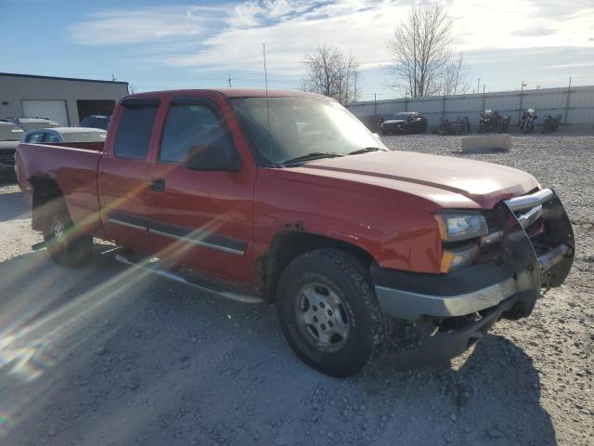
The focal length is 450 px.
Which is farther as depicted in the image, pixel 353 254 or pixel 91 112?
pixel 91 112

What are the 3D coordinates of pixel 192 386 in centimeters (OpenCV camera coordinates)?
(-73, 114, 315)

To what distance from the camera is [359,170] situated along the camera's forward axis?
127 inches

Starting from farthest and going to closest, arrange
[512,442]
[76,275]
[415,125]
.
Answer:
[415,125], [76,275], [512,442]

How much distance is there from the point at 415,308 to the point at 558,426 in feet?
3.68

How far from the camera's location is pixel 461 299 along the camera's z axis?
2549 millimetres

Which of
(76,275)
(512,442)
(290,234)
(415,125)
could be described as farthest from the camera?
(415,125)

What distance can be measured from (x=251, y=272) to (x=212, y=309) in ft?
3.60

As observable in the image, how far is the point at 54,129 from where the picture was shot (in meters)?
11.2

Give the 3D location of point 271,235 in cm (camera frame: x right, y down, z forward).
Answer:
(-18, 9, 328)

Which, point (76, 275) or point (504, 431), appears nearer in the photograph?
point (504, 431)

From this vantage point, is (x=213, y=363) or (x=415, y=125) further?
(x=415, y=125)

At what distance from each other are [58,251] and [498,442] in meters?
5.26

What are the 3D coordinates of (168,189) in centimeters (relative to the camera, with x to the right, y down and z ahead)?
(-112, -29, 393)

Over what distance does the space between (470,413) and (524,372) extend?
67 cm

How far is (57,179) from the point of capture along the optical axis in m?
5.35

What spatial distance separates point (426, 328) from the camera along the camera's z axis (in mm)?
2967

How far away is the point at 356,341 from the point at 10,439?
2179 millimetres

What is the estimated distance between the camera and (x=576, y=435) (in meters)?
2.61

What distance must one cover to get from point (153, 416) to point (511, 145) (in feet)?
67.9

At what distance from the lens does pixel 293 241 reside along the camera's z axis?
11.0 feet

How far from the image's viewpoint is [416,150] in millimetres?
19750

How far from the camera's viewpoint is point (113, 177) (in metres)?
4.52
